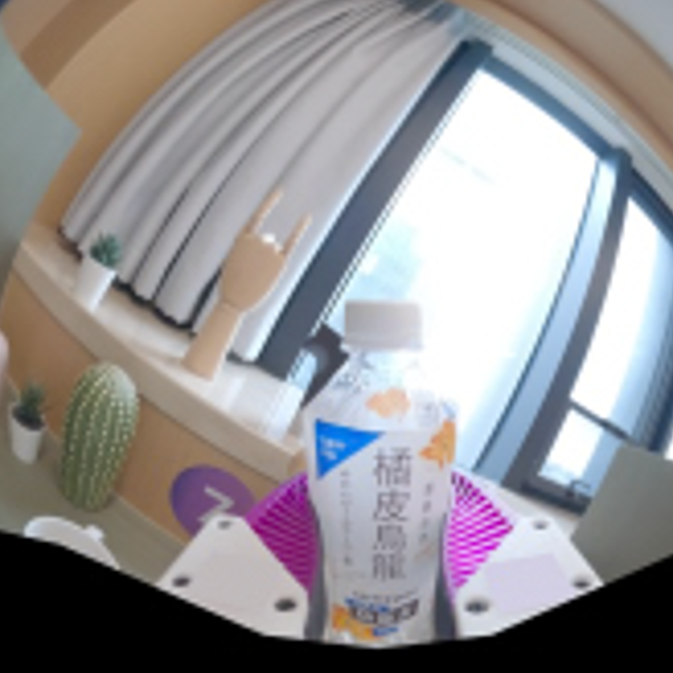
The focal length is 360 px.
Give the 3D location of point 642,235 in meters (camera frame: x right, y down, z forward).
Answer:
(1.316, -0.433, 1.086)

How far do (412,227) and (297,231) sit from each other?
66.6 cm

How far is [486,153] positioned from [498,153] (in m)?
0.05

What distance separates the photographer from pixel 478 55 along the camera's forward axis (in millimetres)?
955

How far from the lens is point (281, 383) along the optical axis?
2.655ft

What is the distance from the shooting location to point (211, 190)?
66.6 cm

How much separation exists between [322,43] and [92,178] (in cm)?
70.0

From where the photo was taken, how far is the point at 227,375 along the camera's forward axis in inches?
23.57

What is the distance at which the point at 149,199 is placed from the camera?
25.52 inches

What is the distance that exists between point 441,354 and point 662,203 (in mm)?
1344

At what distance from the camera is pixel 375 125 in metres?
0.78

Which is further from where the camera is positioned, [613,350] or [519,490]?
[613,350]

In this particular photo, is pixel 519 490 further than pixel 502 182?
No

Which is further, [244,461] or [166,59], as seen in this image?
[166,59]

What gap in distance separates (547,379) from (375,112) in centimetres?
91.9

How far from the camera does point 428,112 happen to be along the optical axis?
3.087ft

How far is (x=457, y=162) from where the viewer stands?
1085mm

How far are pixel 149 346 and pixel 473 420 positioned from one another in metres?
0.99

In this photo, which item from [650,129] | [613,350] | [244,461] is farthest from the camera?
[613,350]

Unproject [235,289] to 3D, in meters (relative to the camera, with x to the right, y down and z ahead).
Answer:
(-0.141, -0.064, 0.484)

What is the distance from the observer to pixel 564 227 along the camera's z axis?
1123 millimetres

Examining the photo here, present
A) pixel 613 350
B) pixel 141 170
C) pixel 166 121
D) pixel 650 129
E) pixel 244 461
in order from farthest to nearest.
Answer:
pixel 613 350 → pixel 650 129 → pixel 166 121 → pixel 141 170 → pixel 244 461

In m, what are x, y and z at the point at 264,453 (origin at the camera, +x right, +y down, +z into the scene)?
(-0.082, 0.130, 0.381)
